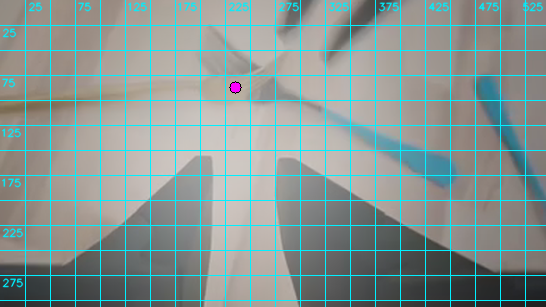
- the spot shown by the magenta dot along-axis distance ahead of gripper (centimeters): 17.6
